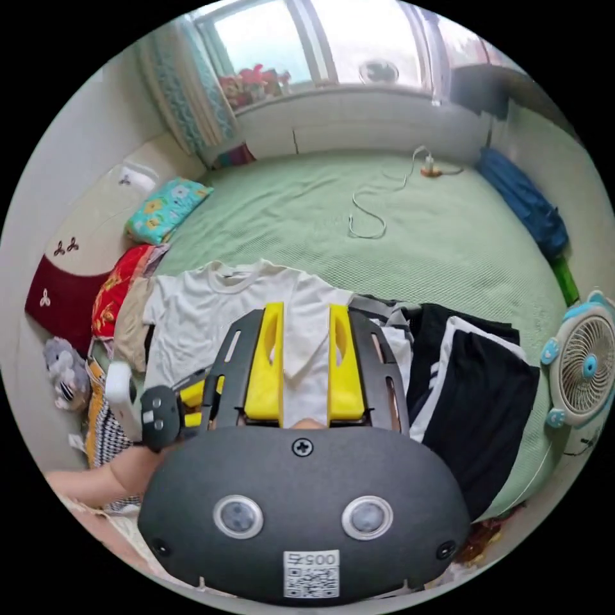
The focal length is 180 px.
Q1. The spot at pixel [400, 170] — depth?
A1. around 59.3 cm

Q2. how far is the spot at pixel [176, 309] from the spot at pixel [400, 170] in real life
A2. around 102.7 cm

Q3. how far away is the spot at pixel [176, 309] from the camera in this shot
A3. around 45.6 cm

